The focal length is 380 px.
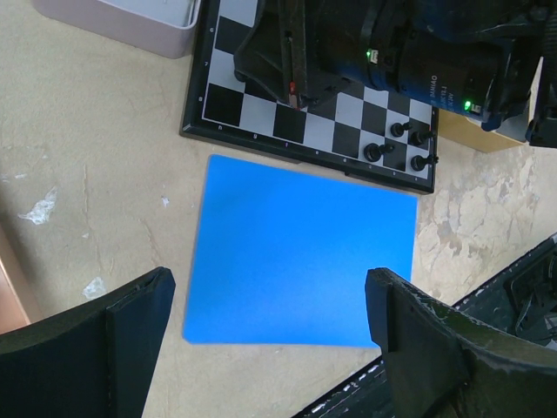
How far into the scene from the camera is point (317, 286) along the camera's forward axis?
355mm

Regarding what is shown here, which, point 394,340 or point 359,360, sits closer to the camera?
point 394,340

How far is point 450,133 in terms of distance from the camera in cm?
44.1

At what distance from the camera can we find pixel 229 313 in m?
0.324

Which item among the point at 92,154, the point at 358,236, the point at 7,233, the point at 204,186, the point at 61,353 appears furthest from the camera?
the point at 358,236

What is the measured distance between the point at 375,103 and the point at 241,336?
26.7 cm

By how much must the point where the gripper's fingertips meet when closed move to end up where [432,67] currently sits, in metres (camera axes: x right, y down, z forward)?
(0.077, -0.096, 0.032)

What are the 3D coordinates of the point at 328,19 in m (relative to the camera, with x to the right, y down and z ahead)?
(0.028, -0.107, 0.211)

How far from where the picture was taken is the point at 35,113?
280mm

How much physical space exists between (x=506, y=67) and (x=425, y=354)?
0.461ft

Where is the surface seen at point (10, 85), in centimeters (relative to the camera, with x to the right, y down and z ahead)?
(-19.2, -8.8, 27.5)

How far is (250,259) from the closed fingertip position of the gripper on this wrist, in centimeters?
18.8

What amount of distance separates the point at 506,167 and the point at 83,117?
1.654ft

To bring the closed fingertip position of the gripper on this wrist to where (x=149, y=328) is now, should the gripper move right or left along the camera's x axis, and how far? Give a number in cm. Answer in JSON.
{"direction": "left", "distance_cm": 4.0}

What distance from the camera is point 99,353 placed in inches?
3.59

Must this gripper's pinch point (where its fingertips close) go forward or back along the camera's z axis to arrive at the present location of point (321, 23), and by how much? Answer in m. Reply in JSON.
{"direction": "forward", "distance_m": 0.066}

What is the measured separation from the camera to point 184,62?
12.89 inches

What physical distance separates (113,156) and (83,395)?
0.804ft

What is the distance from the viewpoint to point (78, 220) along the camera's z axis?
0.937 ft

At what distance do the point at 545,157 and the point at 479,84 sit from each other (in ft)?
1.564

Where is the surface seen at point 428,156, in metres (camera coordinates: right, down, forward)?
(0.168, -0.059, 0.412)

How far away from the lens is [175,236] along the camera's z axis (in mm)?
313

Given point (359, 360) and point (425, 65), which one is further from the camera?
point (359, 360)

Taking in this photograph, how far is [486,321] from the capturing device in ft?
1.482

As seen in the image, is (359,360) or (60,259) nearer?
(60,259)

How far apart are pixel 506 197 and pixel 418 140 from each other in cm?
18.6

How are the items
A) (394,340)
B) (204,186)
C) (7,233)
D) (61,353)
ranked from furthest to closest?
1. (204,186)
2. (7,233)
3. (394,340)
4. (61,353)
